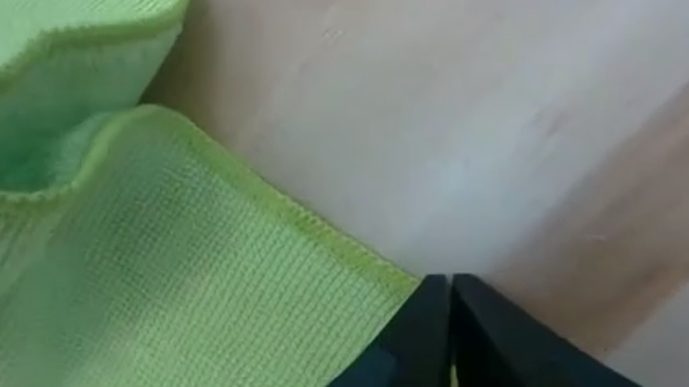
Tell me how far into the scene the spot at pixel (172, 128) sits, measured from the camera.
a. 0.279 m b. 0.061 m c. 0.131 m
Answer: c
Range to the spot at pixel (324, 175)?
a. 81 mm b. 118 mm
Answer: b
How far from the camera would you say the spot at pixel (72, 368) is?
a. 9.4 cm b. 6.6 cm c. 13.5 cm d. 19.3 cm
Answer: c
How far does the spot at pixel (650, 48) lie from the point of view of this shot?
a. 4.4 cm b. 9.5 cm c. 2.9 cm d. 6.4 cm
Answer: b
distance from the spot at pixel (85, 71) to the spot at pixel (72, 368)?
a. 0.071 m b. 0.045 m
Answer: a
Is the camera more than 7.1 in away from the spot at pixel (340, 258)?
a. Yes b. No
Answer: b
